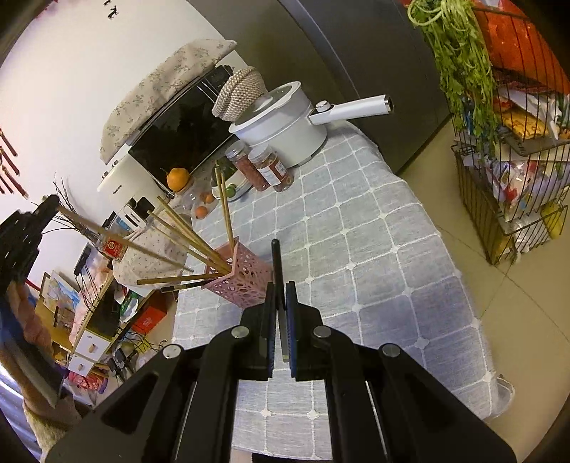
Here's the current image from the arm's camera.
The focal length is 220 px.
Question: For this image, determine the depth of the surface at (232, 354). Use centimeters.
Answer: Estimated at 6.7 centimeters.

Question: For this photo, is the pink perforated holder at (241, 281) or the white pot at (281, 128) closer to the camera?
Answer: The pink perforated holder is the nearer one.

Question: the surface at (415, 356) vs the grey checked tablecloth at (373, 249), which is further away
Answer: It's the grey checked tablecloth at (373, 249).

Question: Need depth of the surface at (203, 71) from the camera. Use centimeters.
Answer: That's 55.8 centimeters.

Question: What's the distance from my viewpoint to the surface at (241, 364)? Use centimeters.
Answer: Approximately 6.9 centimeters.

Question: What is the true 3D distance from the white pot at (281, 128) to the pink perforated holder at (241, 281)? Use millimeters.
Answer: approx 372 millimeters

